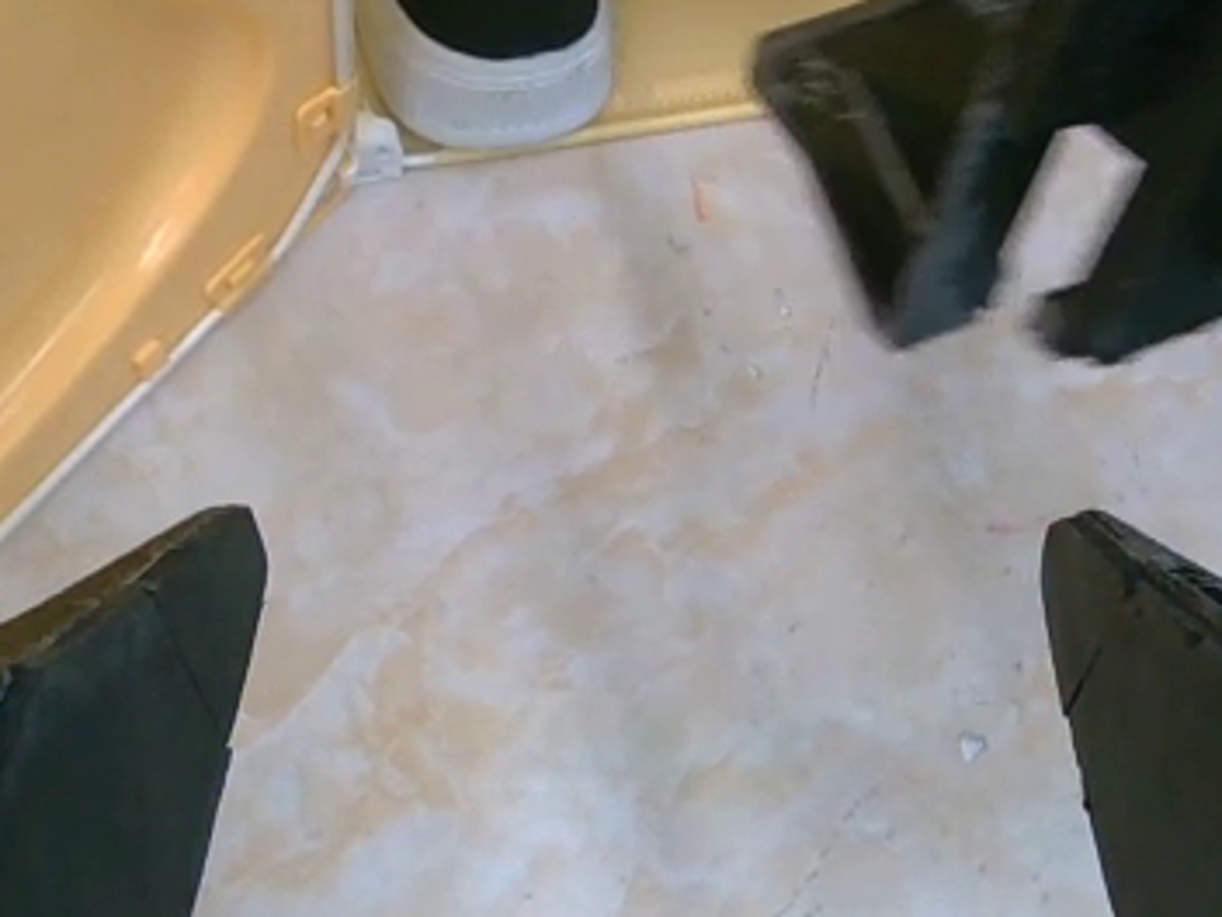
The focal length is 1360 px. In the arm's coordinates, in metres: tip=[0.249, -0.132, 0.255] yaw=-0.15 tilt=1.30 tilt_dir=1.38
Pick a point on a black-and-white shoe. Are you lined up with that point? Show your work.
Black-and-white shoe: pixel (484, 22)
Going straight down, the gripper lands at: (515, 806)
Gap right in the image ~ -0.023 m
Gap up in the image ~ 0.204 m
Image right, in the arm's axes = (cos(yaw), sin(yaw)) = (cos(-0.15), sin(-0.15)) = (0.989, -0.149)
Image up, in the arm's axes = (-sin(yaw), cos(yaw)) = (0.149, 0.989)
Move = gap right * image right + gap up * image up = -0.023 * (0.989, -0.149) + 0.204 * (0.149, 0.989) = (0.008, 0.205) m
Target = tip + move = (0.249, -0.132) + (0.008, 0.205) = (0.257, 0.073) m
Length of the move = sqrt(0.008**2 + 0.205**2) = 0.205 m
Lined up (within 0.02 m)? 0.205 >= 0.02, so no
